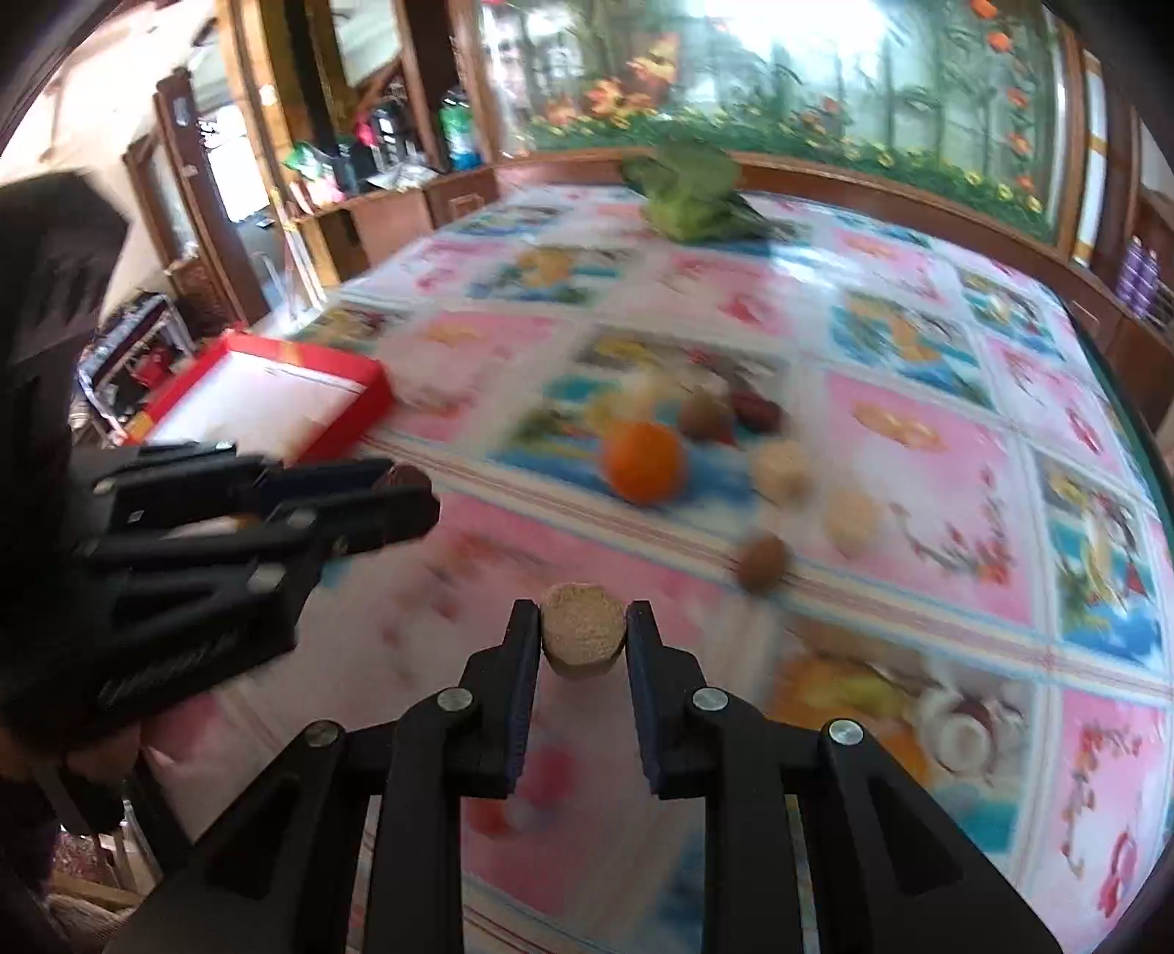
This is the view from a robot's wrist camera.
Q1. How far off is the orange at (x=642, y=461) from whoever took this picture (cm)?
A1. 16.1

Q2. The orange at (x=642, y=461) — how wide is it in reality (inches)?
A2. 1.3

